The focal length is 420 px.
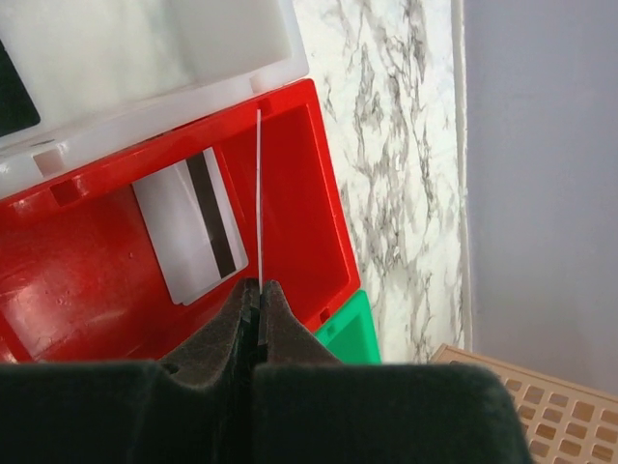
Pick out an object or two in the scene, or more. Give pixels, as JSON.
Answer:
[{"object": "card", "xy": [260, 193]}]

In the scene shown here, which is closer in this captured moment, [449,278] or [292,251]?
[292,251]

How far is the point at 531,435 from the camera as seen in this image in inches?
15.73

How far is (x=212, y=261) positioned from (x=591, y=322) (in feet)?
1.501

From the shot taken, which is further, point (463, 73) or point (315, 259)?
point (463, 73)

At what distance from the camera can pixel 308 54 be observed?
1.000 ft

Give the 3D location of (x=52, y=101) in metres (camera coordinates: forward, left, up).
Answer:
(0.183, 0.118, 0.060)

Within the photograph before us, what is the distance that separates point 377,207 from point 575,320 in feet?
0.993

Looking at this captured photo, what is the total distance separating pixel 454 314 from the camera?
54.0 centimetres

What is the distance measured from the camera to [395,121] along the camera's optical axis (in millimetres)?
398

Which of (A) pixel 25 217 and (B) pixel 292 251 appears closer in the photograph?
(A) pixel 25 217

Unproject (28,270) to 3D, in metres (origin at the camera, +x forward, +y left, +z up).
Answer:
(0.181, 0.129, -0.017)

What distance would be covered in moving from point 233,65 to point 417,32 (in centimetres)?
26.5

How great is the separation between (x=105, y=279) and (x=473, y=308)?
50.7cm

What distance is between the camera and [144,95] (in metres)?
0.215

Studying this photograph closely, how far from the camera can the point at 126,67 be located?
0.679 feet

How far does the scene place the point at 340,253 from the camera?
229mm

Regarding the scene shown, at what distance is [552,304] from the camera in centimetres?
52.1
